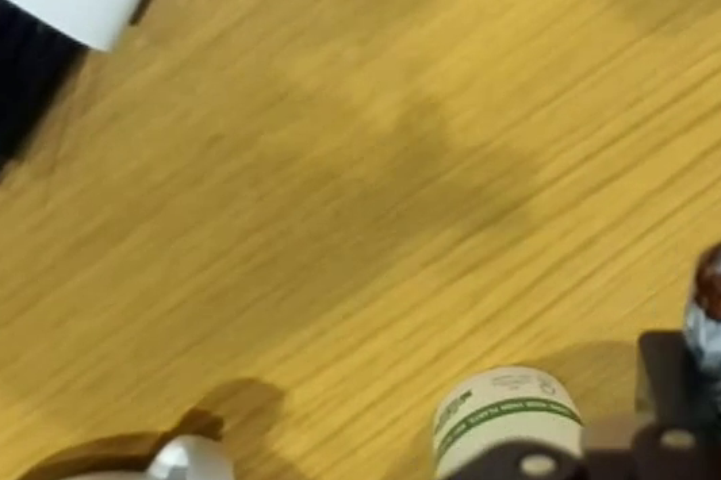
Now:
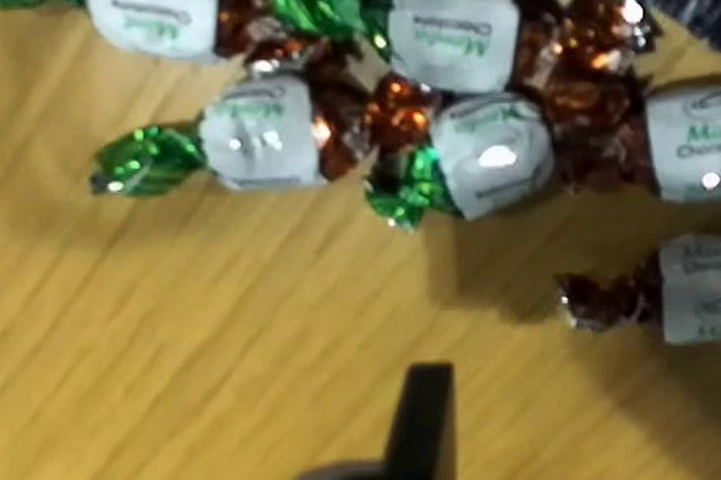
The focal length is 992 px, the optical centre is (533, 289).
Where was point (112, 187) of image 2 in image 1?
out of view
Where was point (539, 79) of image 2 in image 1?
out of view
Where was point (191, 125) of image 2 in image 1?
out of view
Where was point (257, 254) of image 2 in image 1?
out of view
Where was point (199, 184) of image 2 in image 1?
out of view
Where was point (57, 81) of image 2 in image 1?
out of view
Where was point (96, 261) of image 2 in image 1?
out of view
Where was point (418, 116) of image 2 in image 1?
out of view
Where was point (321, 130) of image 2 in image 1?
out of view
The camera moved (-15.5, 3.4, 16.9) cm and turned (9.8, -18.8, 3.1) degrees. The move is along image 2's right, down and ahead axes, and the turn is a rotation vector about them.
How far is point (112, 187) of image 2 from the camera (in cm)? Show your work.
In image 1: out of view, so can't triangulate
Depth by eye ≈ 18.1 cm
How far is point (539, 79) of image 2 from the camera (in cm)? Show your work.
In image 1: out of view, so can't triangulate
Depth by eye ≈ 18.0 cm
